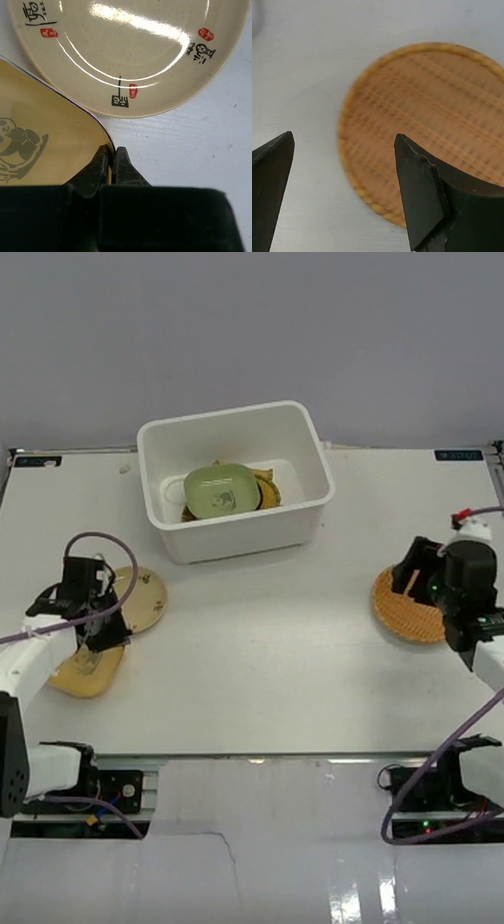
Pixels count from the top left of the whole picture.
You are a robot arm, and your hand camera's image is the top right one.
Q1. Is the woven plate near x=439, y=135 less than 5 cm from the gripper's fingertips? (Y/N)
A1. N.

